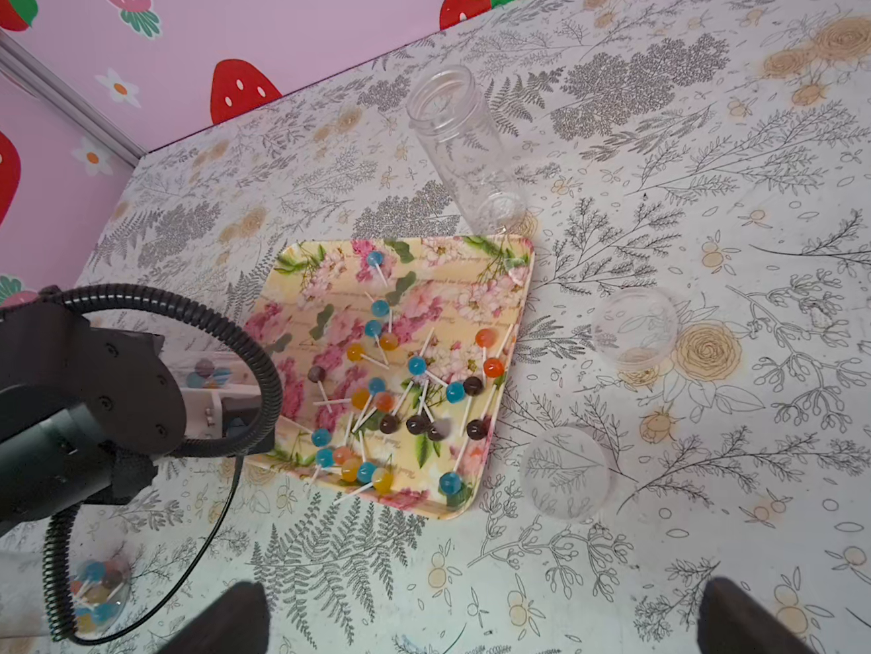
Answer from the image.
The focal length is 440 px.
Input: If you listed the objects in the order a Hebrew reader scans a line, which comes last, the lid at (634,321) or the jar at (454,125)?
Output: the jar
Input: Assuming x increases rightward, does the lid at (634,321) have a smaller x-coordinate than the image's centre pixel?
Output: no
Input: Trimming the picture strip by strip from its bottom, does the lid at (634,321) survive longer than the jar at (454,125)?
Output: no
